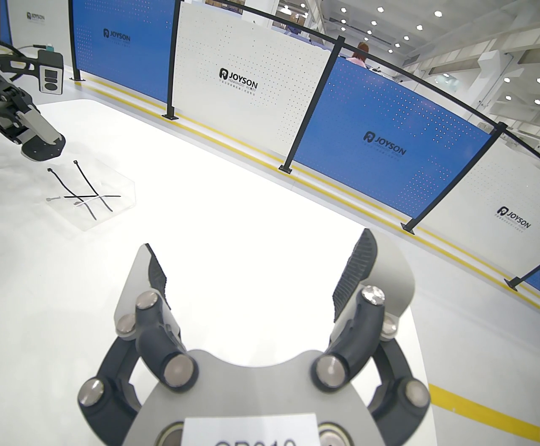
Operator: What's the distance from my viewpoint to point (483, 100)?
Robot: 441 centimetres.
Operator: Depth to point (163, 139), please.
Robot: 52 centimetres.
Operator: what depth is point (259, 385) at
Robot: 6 centimetres.
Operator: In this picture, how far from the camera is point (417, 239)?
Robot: 210 centimetres.
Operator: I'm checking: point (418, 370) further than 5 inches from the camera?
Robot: Yes.
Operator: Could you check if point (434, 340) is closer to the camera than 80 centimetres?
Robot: No.
